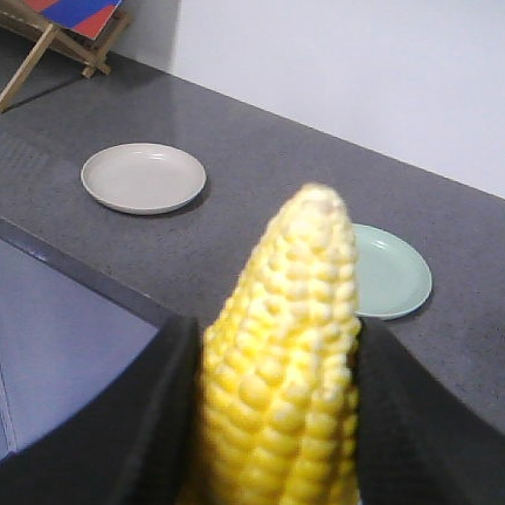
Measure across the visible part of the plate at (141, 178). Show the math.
Physical size ≈ 19.7 cm
Edge pixels: (81, 178), (205, 178)
Size in pixels = 205 - 81 = 124 px
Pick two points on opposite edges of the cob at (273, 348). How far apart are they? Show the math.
Physical size ≈ 2.9 cm
Edge pixels: (203, 348), (354, 349)
Size in pixels = √((354 - 203)² + (349 - 348)²) = 151 px
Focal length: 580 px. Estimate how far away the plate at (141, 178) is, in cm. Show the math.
Depth = focal length · physical size / size in pixels = 580 · 19.7 / 124 = 92.1 cm
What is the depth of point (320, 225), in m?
0.113
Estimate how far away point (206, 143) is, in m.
1.117
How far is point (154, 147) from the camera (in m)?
1.026
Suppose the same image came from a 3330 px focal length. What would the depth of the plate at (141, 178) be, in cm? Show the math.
Depth = focal length · physical size / size in pixels = 3330 · 19.7 / 124 = 529.0 cm
